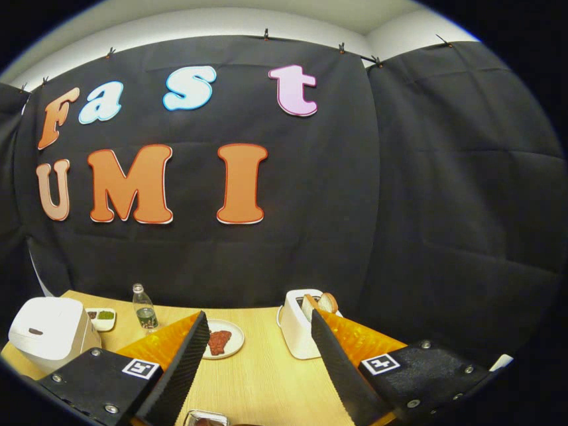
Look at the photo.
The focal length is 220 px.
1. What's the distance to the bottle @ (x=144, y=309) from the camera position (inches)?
17.6 inches.
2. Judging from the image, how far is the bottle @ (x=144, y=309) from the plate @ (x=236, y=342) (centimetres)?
29.4 centimetres.
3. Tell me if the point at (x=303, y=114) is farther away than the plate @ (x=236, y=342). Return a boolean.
True
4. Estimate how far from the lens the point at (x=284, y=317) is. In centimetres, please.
57.0 centimetres.
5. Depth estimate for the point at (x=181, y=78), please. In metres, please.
0.551 metres.
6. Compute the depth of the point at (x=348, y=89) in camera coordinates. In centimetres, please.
73.3 centimetres.
